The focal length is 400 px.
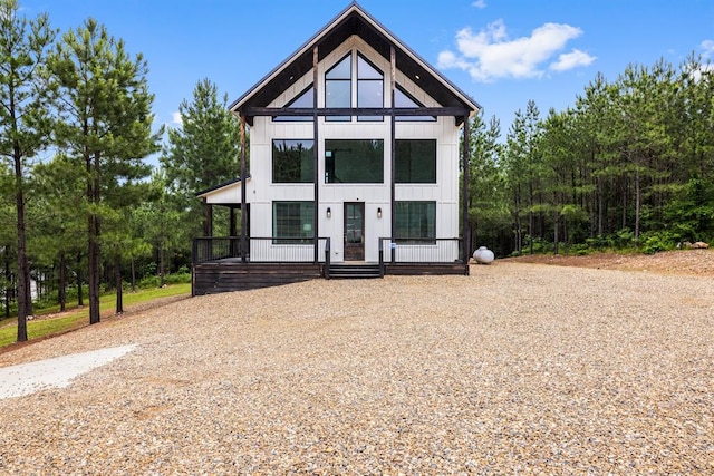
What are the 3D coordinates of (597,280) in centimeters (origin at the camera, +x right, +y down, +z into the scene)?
(769, 136, 1270)

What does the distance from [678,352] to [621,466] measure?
347 centimetres

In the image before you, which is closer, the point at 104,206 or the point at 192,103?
the point at 104,206

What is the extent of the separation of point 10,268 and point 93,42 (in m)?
19.8

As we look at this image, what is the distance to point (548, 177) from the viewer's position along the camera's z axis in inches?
1033

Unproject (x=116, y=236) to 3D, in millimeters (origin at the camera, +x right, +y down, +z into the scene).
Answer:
(-7320, -34, 12086)

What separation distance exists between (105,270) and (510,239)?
36597 mm

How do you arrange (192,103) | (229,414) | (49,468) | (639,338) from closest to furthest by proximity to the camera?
(49,468) → (229,414) → (639,338) → (192,103)

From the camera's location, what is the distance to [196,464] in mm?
2998

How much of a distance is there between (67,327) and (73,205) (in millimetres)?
5468

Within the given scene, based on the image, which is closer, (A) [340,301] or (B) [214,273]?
(A) [340,301]

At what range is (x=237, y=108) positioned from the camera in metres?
13.9

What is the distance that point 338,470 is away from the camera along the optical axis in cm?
284

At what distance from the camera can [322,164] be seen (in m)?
15.1

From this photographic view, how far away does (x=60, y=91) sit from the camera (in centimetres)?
1172

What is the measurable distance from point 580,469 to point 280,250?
12804mm

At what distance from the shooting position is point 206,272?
42.4 feet

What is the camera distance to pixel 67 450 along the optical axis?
3.30 m

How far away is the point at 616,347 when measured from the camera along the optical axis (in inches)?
219

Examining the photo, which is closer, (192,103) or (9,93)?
(9,93)

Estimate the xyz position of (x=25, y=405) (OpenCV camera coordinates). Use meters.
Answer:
(-3.70, 1.87, 4.43)

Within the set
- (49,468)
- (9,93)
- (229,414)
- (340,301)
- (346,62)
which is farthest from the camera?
(346,62)

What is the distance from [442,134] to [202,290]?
10.2m
